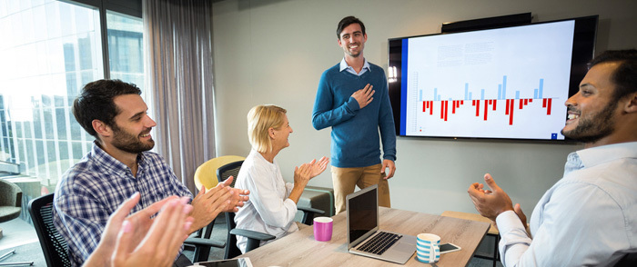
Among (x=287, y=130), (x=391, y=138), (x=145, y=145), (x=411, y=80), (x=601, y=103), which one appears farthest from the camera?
(x=411, y=80)

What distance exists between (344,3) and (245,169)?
2.44 metres

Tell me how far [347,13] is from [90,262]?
3295 millimetres

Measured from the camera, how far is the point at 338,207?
2.32m

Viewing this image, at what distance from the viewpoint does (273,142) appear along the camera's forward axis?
193cm

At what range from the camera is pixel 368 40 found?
3.40m

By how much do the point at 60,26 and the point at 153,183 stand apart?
2.58 metres

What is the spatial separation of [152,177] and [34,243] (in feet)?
8.26

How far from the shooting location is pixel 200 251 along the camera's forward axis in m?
1.53

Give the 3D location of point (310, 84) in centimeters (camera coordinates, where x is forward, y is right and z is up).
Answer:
(379, -9, 56)

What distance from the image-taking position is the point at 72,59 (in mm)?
3230

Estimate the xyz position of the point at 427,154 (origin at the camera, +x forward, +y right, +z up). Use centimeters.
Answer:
(324, 105, -21)

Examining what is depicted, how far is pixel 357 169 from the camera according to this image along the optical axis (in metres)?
2.34

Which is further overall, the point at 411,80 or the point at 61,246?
the point at 411,80

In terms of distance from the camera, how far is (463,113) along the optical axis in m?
2.95

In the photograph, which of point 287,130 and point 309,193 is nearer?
point 287,130

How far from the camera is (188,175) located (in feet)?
13.7

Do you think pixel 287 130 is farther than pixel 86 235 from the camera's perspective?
Yes

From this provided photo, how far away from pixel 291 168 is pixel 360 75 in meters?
1.95

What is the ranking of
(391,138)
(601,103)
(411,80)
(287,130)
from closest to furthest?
1. (601,103)
2. (287,130)
3. (391,138)
4. (411,80)

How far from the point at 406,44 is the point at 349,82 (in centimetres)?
104

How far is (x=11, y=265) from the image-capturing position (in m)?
2.73

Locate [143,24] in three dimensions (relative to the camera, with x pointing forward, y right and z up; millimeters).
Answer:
(3691, -1930, 1208)
